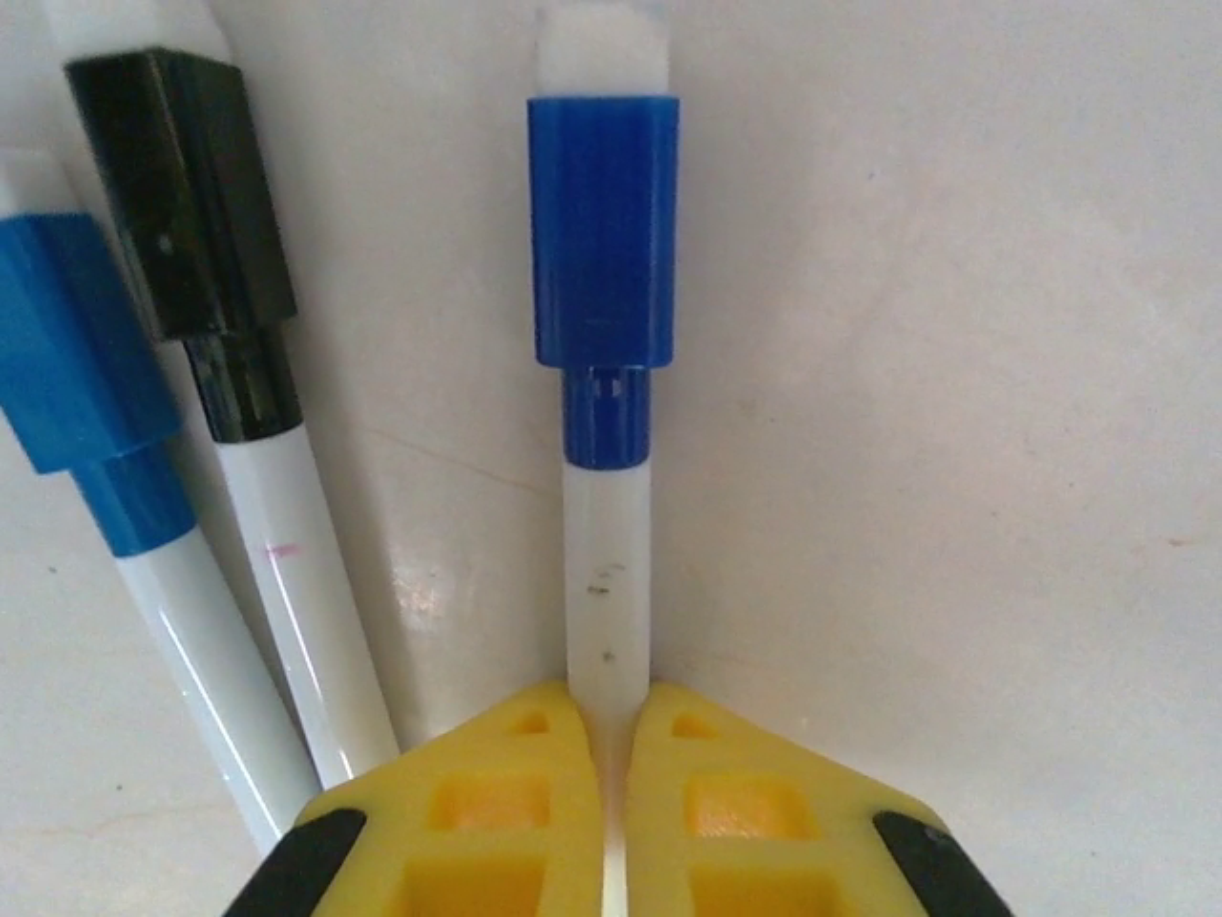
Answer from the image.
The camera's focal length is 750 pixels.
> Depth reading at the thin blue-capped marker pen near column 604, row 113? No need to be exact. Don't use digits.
Six centimetres.
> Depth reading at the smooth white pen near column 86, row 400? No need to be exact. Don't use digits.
Seven centimetres.
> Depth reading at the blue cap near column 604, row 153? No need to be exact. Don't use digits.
Six centimetres.
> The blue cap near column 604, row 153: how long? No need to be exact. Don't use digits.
Three centimetres.
